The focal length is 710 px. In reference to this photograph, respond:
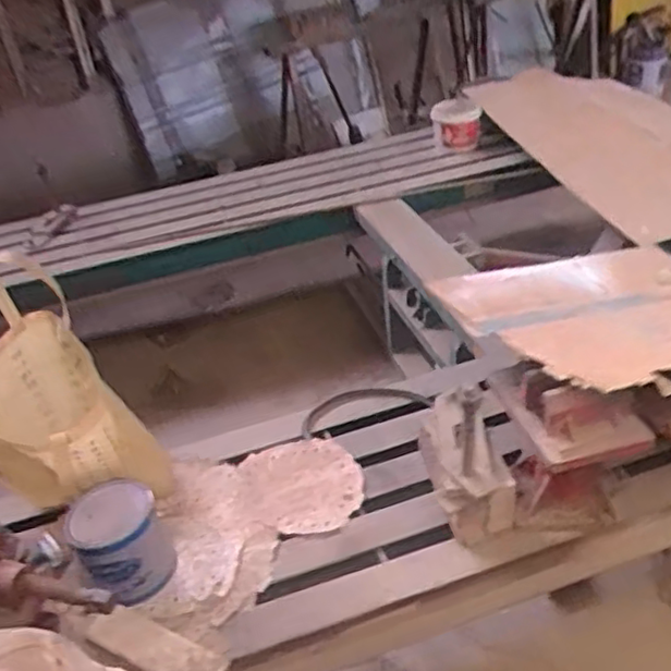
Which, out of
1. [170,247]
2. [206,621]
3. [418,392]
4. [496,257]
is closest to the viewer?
[206,621]

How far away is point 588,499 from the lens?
4.193 ft

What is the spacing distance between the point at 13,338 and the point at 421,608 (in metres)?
0.88

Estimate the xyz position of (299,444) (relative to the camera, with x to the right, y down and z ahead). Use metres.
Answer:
(-0.078, 0.235, 1.527)

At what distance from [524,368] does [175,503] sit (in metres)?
0.71

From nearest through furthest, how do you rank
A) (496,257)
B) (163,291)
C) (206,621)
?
(206,621) → (496,257) → (163,291)

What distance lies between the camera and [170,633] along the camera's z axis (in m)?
1.16

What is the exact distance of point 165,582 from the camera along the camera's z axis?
1260 mm

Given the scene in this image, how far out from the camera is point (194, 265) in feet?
8.68

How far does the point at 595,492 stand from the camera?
4.186 ft

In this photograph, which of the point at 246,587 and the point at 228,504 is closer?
the point at 246,587

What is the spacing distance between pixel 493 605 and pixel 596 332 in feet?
1.79

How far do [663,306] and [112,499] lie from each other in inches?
45.54

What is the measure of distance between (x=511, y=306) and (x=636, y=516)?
466 mm

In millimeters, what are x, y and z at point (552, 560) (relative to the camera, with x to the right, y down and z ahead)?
(412, 427, 1349)

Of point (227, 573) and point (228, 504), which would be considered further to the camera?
point (228, 504)

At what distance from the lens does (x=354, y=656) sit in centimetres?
127.5

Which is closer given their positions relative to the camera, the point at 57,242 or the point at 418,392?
the point at 418,392

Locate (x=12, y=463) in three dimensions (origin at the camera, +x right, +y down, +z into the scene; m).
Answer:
(-0.535, 0.212, 1.178)

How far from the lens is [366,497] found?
140.7 centimetres

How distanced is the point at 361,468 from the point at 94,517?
51.5cm

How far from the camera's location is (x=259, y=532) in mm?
1363

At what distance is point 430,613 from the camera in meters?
1.31
